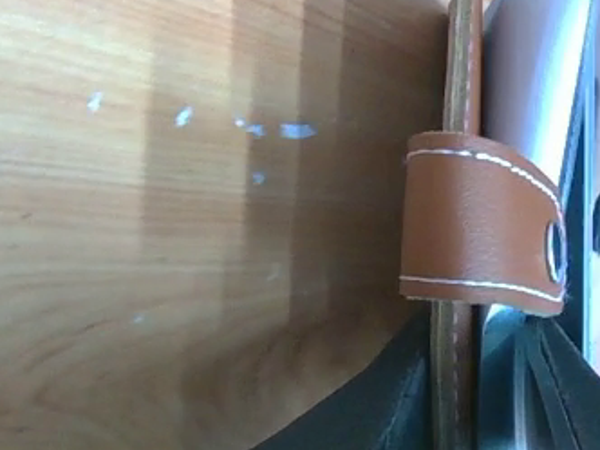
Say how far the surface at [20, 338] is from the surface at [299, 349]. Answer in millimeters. It comes to 53 millimeters.
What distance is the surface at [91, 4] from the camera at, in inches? I'd say 4.2 inches.
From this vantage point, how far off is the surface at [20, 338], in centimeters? About 10.0 centimeters from the camera.
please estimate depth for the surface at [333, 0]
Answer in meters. The depth is 0.147 meters.
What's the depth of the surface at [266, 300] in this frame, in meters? About 0.135 meters.
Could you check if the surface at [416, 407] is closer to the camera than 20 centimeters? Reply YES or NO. YES
